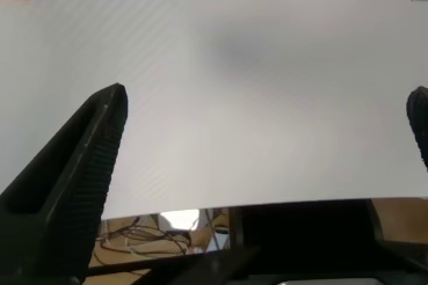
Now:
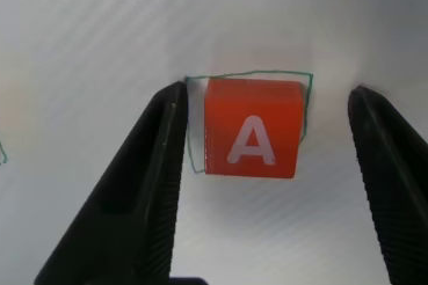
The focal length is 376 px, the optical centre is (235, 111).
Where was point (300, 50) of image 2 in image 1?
out of view
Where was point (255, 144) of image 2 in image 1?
out of view
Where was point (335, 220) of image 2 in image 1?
[305, 35]
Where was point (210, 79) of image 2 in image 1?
out of view
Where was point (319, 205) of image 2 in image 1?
[293, 22]
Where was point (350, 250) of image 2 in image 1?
[317, 61]
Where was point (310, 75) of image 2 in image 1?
out of view
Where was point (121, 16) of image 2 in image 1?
out of view
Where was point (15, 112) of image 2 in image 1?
out of view
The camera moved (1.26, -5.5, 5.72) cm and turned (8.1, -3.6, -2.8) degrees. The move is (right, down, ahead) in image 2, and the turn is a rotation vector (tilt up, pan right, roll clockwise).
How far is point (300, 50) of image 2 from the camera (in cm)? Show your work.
In image 1: out of view, so can't triangulate
Depth ~ 11.8 cm
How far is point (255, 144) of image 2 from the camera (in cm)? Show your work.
In image 1: out of view, so can't triangulate
Depth ~ 11.8 cm
